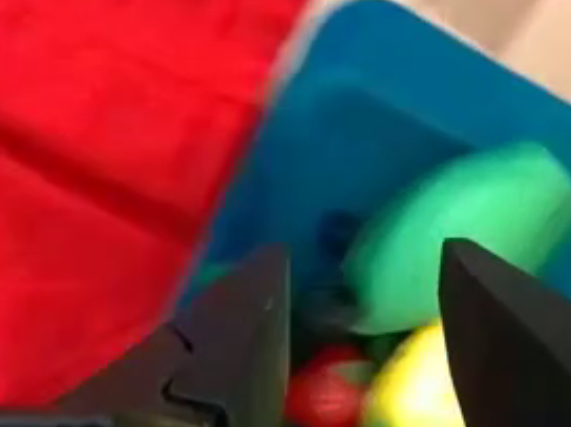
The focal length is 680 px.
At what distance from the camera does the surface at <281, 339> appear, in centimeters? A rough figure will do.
The camera is 9cm from the surface at <281, 339>.
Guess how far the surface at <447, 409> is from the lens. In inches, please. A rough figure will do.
Depth: 8in.
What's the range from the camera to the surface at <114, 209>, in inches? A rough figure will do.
10in or so.
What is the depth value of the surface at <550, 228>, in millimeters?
Looks like 216mm.
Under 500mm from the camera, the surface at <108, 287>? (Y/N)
Y.
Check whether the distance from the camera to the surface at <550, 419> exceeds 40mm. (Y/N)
Y.
